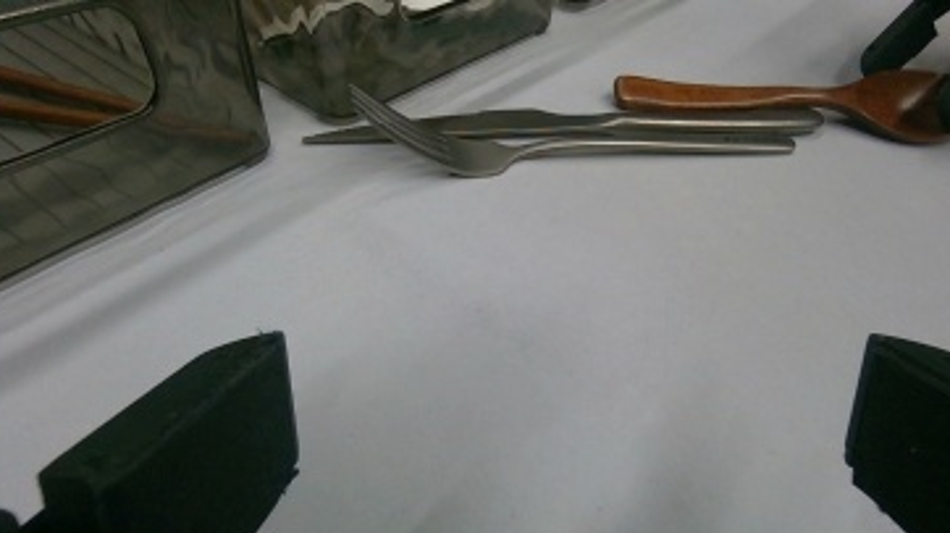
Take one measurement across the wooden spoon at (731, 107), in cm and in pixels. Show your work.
Real size ≈ 15.0 cm
Edges: (620, 107), (935, 107)
Apparent size = 935 - 620 = 315 px
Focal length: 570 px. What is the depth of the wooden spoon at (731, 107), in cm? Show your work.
Depth = focal length · real size / apparent size = 570 · 15.0 / 315 = 27.1 cm
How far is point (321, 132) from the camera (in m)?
0.22
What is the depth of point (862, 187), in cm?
24.2
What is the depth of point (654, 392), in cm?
16.0
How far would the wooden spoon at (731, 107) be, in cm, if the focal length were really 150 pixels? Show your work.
Depth = focal length · real size / apparent size = 150 · 15.0 / 315 = 7.1 cm
